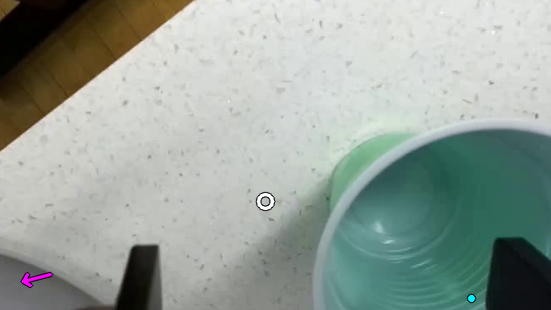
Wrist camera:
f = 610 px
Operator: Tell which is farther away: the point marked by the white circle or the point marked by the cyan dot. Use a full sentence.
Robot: Of the two, the point marked by the white circle and the point marked by the cyan dot, the farther is the point marked by the white circle.
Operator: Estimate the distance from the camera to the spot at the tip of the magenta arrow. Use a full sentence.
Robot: From where the picture was taken, the spot at the tip of the magenta arrow is about 27.9 cm away.
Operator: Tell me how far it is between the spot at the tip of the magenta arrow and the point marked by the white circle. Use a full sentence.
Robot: The distance of the spot at the tip of the magenta arrow from the point marked by the white circle is about 12.2 cm.
